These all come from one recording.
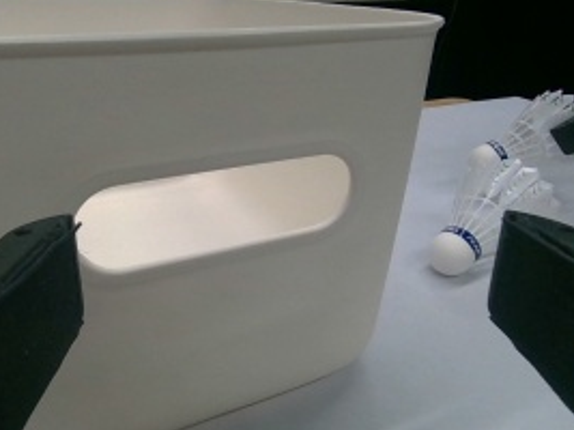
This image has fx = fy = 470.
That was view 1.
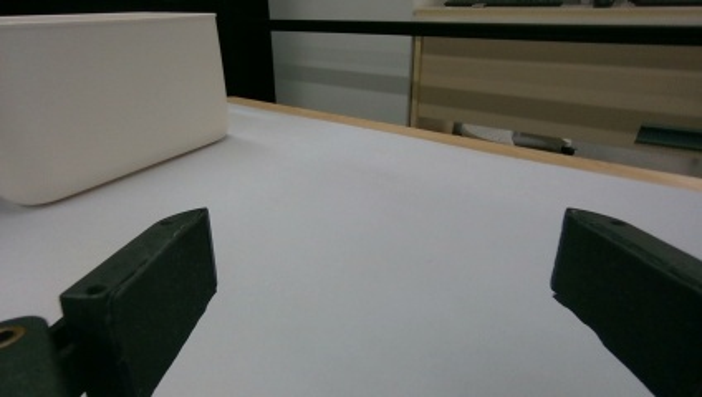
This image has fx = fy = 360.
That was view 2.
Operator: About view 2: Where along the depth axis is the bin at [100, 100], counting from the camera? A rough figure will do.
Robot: 33 centimetres
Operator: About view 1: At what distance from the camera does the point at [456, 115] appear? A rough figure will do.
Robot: 63 centimetres
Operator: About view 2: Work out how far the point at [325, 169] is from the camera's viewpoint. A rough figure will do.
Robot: 38 centimetres
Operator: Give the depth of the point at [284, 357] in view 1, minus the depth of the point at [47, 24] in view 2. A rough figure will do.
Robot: -9 centimetres
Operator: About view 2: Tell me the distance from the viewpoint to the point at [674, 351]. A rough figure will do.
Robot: 6 centimetres
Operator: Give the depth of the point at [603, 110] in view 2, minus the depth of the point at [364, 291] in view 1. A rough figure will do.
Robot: 102 centimetres
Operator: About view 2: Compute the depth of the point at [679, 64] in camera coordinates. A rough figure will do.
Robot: 107 centimetres
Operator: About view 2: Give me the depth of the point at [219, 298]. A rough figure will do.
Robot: 22 centimetres
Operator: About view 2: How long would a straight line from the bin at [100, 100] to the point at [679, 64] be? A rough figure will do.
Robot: 146 centimetres
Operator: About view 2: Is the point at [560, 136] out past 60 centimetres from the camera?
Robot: yes
